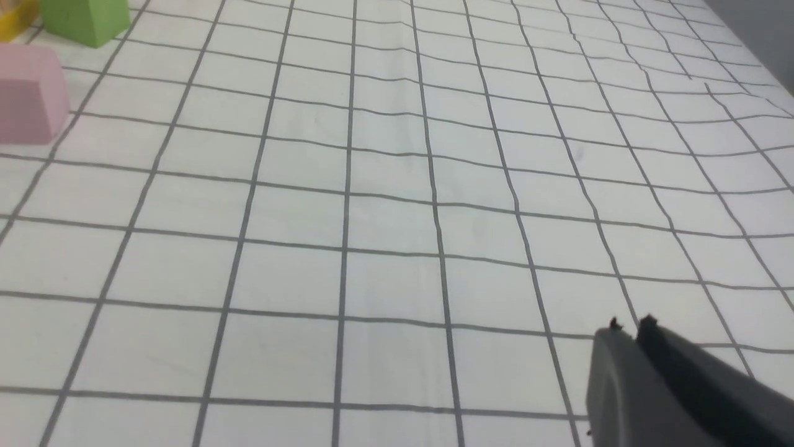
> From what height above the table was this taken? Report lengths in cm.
20.1 cm
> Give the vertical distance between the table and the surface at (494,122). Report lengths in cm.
0.0 cm
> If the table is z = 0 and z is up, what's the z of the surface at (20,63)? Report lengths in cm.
3.7 cm
